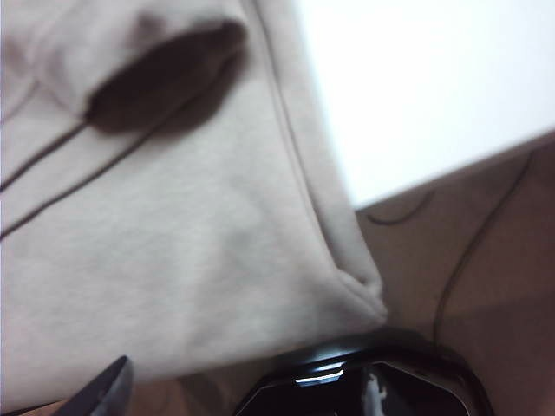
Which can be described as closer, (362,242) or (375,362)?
(362,242)

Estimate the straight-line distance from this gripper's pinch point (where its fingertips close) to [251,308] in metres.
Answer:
0.013

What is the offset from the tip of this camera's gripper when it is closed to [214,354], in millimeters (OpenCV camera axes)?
(-10, 3, 12)

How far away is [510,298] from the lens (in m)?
0.754

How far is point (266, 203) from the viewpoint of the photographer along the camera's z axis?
99 millimetres

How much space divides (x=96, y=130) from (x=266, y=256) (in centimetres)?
7.6

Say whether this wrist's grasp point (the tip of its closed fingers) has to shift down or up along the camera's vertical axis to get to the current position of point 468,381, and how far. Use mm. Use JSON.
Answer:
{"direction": "down", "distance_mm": 290}

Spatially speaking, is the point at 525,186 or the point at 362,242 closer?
the point at 362,242

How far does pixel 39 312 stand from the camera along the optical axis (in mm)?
143

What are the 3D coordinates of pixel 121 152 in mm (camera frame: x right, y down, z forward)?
(-53, -18, 130)

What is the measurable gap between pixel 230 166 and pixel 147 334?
0.056 metres

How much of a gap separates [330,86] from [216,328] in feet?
0.234

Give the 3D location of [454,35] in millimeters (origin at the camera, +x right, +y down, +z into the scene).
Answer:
(40, -40, 91)

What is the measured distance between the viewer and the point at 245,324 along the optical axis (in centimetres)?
10.3

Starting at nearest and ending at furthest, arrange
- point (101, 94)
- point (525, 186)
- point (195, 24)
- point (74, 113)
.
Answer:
point (195, 24) → point (101, 94) → point (74, 113) → point (525, 186)

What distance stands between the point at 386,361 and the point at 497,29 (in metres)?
0.790

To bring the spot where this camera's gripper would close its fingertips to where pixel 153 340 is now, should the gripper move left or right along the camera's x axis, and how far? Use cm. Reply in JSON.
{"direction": "left", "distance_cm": 2.9}

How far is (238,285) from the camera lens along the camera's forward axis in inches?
4.08

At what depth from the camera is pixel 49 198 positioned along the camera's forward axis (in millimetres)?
145

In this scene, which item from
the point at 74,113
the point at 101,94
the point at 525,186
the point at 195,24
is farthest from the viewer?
the point at 525,186

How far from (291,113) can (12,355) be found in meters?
0.137

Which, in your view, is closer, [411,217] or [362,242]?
[362,242]

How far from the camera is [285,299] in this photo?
96mm

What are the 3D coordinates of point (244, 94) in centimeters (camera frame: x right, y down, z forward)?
(-1.0, -3.1, 10.8)

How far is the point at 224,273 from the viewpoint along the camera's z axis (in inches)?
4.21

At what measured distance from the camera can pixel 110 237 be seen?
5.20 inches

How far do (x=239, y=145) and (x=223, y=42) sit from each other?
2.6cm
